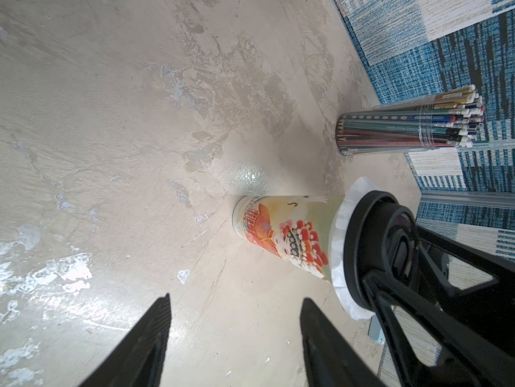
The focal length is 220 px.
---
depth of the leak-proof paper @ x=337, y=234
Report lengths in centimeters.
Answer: 17.6 centimetres
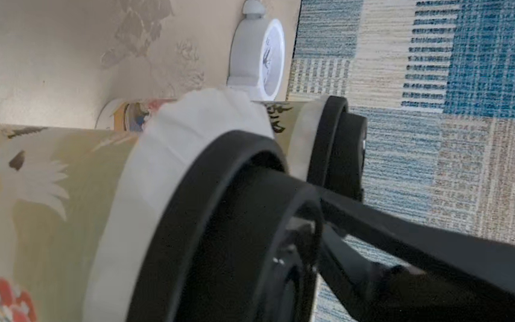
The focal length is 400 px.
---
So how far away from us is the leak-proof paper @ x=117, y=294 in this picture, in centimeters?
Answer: 8.3 centimetres
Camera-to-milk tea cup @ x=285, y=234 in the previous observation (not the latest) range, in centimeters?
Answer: 22.1 centimetres
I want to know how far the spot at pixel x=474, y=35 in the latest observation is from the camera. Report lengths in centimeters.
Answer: 78.8 centimetres
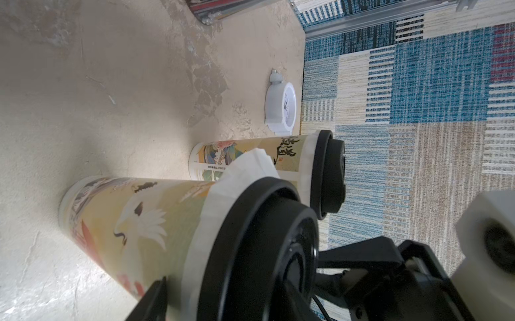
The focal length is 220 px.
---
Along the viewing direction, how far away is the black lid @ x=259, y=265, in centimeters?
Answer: 7.8 centimetres
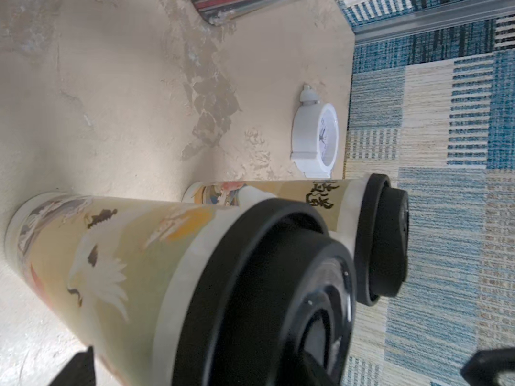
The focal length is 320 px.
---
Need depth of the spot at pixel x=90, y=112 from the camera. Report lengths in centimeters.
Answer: 21.0 centimetres
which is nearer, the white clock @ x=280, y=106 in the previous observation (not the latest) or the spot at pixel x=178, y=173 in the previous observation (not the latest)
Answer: the spot at pixel x=178, y=173 in the previous observation (not the latest)
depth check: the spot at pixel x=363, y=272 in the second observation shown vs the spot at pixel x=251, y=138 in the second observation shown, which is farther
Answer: the spot at pixel x=363, y=272 in the second observation shown
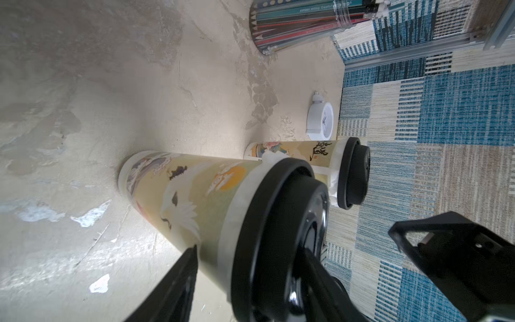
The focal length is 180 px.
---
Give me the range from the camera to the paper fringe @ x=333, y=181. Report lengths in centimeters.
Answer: 21.5 centimetres
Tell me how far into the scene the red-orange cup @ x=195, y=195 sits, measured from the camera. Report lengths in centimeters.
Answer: 10.2 centimetres
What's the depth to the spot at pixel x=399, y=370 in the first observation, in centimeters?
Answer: 15.8 centimetres
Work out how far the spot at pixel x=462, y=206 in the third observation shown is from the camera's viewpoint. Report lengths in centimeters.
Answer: 67.0 centimetres
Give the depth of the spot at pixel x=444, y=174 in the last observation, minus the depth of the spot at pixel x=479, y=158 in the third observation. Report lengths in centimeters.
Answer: -9.0 centimetres
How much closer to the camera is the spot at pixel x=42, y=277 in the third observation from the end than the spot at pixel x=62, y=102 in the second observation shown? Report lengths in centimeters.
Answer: 10.6 centimetres
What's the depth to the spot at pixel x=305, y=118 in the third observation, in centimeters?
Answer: 81.9 centimetres
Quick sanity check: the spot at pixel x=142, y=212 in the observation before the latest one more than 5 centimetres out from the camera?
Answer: yes
